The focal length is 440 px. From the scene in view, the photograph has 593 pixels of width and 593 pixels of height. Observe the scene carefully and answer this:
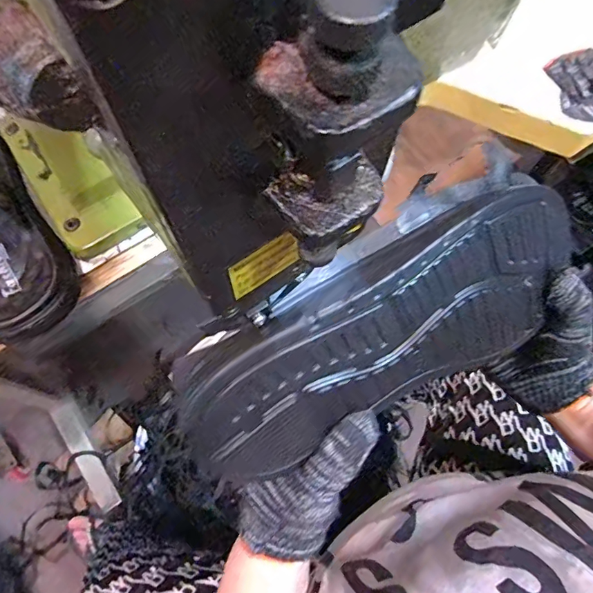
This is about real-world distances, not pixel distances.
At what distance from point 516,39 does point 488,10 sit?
327 mm

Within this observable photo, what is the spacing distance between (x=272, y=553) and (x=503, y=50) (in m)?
0.799

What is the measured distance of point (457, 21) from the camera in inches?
16.52

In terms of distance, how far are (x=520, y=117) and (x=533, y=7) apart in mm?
293

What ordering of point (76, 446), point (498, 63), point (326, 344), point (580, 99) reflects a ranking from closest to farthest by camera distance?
point (326, 344) < point (580, 99) < point (498, 63) < point (76, 446)

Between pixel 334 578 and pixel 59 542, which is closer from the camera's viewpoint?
pixel 334 578

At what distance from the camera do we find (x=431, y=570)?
0.963 feet

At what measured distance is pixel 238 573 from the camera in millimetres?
306

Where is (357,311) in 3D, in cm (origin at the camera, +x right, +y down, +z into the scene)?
(3.2, 0.8, 22.7)

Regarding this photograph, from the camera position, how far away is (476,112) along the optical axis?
0.498m

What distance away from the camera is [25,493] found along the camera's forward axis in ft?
3.257

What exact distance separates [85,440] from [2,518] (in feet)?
0.736

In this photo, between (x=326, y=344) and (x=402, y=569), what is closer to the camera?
(x=326, y=344)

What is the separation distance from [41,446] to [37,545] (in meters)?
0.211

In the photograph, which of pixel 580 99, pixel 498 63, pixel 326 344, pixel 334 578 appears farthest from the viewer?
pixel 498 63

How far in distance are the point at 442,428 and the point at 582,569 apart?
383 millimetres

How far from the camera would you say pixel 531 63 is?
705mm

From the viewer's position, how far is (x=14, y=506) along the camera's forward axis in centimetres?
97.2

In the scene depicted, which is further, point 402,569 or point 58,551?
point 58,551

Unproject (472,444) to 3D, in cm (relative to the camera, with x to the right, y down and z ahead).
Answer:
(23.1, 19.4, 57.6)

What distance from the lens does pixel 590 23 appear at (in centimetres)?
60.4

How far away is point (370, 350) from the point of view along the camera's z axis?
0.790ft

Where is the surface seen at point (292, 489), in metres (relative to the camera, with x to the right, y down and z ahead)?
(-0.002, 0.111, 0.252)
